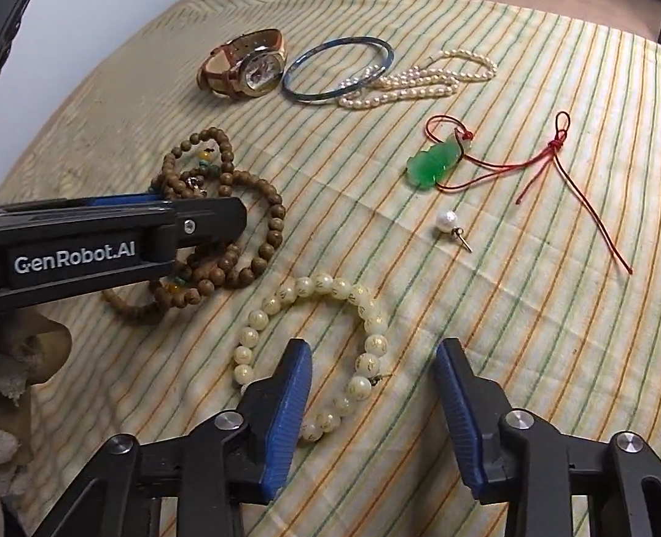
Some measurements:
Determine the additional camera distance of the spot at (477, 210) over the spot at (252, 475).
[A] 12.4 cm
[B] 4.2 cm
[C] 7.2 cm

[C] 7.2 cm

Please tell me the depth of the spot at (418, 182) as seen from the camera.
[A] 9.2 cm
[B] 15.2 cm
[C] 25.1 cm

[B] 15.2 cm

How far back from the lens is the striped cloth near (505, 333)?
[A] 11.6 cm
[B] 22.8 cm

[A] 11.6 cm

